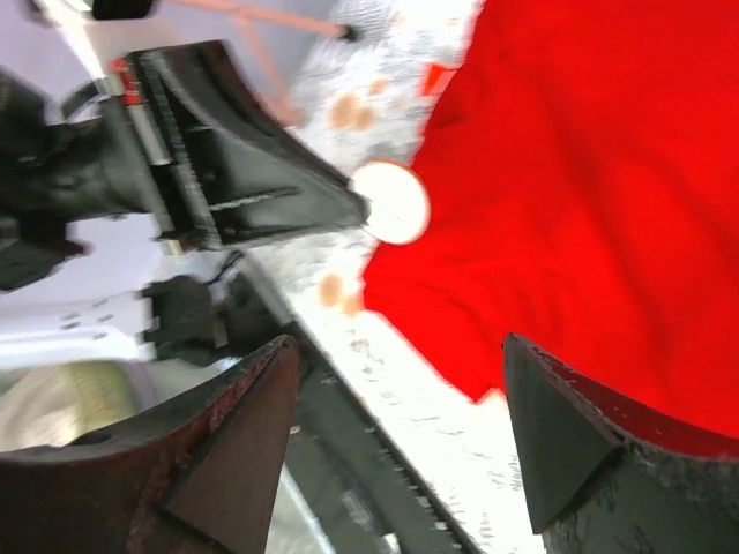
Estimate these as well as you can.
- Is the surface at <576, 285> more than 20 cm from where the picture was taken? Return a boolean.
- true
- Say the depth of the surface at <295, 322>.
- 60.4 cm
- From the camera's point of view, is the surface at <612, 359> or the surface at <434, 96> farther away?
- the surface at <434, 96>
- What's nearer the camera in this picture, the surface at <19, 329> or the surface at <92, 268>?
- the surface at <19, 329>
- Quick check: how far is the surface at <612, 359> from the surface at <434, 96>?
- 32.1 cm
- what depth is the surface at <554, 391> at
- 9.4 cm
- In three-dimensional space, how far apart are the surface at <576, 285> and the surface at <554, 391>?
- 31.5 cm
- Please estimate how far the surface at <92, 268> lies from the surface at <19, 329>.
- 34.4 cm
